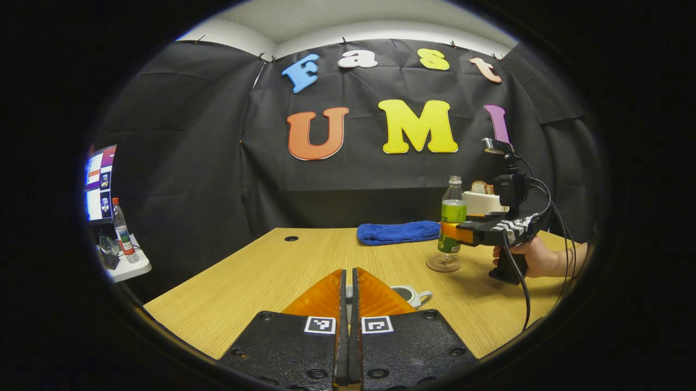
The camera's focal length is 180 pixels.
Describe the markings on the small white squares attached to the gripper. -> They have black, blocky square patterns that look like printed tracking markers.
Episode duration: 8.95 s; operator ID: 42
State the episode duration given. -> 8.95 s
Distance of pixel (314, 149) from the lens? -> 73.2 cm
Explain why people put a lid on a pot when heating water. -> A lid traps heat and steam, so the water boils faster and uses less energy.
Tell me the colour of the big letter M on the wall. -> The big letter M is yellow.
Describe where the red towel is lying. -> The towel is actually blue, and it is lying toward the back of the table.
